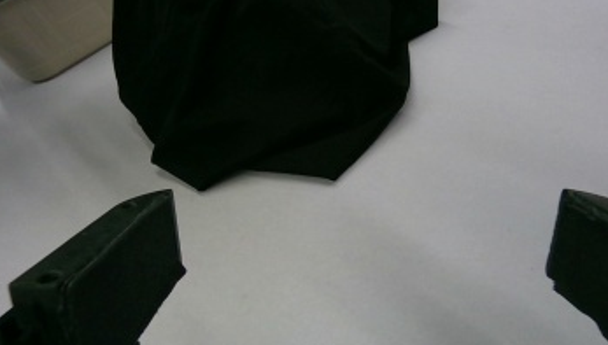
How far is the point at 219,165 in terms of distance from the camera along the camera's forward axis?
0.750 feet

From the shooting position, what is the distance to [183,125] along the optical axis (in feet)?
0.761

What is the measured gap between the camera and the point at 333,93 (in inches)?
8.69

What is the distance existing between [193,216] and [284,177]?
2.19 inches

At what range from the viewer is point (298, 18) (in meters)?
0.209

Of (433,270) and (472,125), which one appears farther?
(472,125)

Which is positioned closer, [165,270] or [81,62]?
[165,270]

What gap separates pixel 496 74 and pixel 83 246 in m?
0.230

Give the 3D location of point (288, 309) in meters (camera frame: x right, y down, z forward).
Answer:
(-0.007, 0.060, 0.167)

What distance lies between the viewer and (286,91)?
0.225 m

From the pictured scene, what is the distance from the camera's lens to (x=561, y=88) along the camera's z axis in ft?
0.664

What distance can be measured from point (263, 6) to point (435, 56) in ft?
0.385

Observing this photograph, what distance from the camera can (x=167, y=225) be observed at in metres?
0.089

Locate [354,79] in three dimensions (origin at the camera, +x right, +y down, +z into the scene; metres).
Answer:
(0.029, -0.053, 0.217)

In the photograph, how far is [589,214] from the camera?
7.4 cm

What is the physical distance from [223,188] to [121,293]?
0.506 feet

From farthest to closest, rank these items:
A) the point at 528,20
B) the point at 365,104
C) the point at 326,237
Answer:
the point at 528,20
the point at 365,104
the point at 326,237

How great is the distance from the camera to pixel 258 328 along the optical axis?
16.5cm

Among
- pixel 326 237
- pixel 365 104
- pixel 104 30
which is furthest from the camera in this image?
pixel 104 30

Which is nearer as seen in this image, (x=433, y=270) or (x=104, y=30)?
(x=433, y=270)

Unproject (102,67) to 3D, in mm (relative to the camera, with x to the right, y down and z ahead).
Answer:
(-190, -100, 371)

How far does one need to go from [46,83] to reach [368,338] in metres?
0.390

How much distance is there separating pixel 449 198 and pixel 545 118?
0.072 m
